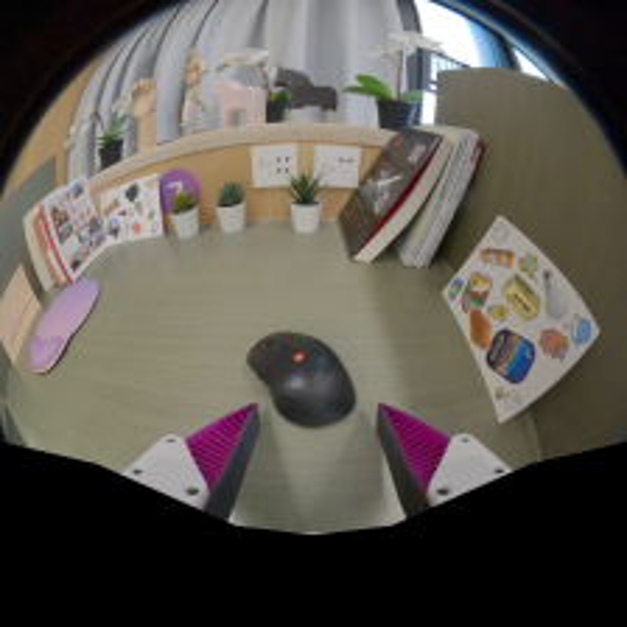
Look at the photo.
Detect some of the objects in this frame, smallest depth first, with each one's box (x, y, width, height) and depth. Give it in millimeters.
black computer mouse: [246, 330, 109, 95], 181 mm
book: [339, 129, 114, 134], 314 mm
book: [414, 140, 70, 126], 317 mm
book: [395, 126, 84, 140], 356 mm
purple round sign: [160, 168, 42, 45], 407 mm
white power outlet: [252, 146, 45, 42], 408 mm
small potted succulent: [286, 174, 36, 58], 412 mm
small potted succulent: [171, 190, 28, 48], 413 mm
white power outlet: [314, 146, 47, 42], 414 mm
small potted succulent: [216, 182, 30, 50], 423 mm

